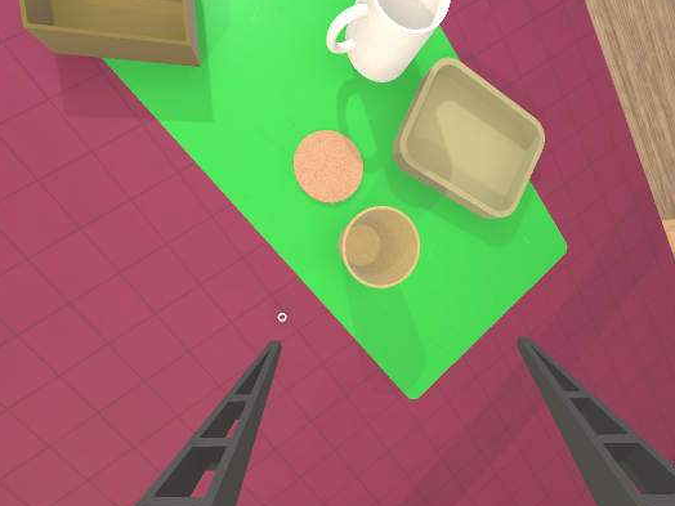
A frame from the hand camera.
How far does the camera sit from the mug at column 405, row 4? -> 0.378 meters
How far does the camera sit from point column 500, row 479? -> 0.471 meters
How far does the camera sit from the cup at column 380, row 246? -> 0.412 meters
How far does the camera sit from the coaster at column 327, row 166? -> 0.396 meters
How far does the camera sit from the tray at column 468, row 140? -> 0.429 meters
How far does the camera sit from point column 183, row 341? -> 0.380 meters
